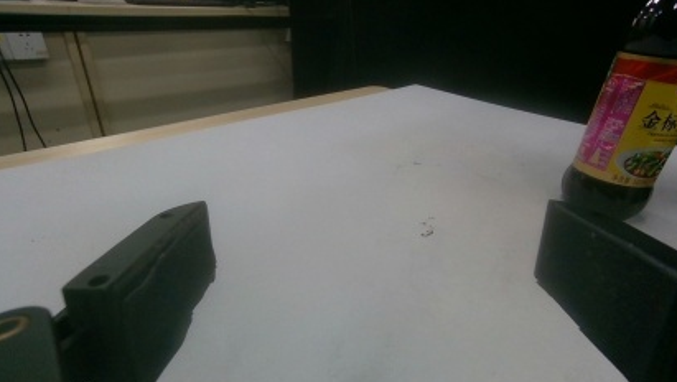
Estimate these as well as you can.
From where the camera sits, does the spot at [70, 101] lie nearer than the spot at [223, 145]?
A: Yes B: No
B
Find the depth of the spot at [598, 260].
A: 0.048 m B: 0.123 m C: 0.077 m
C
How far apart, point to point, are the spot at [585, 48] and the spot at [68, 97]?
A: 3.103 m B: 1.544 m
B
